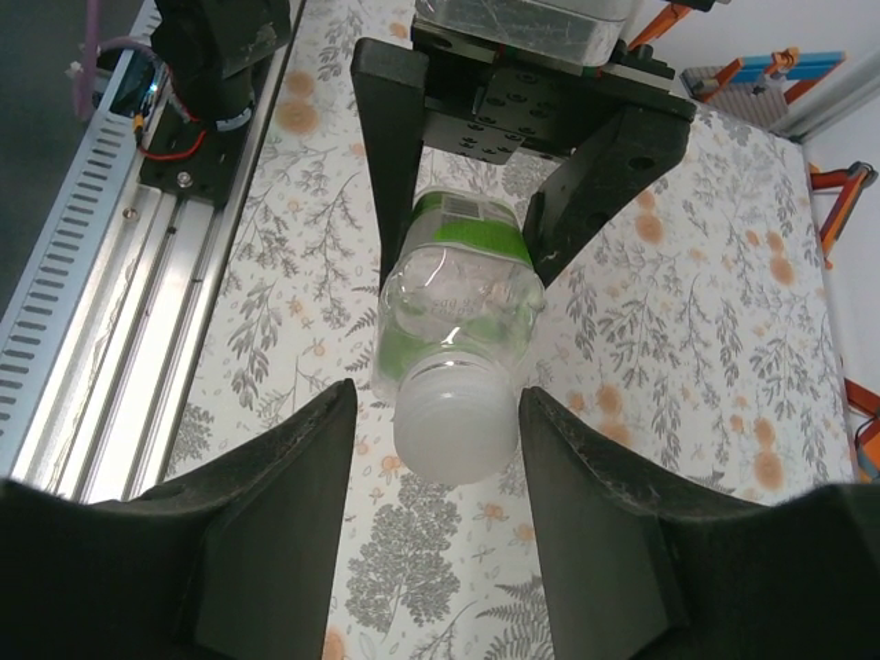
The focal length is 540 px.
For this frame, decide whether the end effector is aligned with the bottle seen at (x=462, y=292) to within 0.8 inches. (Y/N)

Y

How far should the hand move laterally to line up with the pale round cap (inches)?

right: 0.2

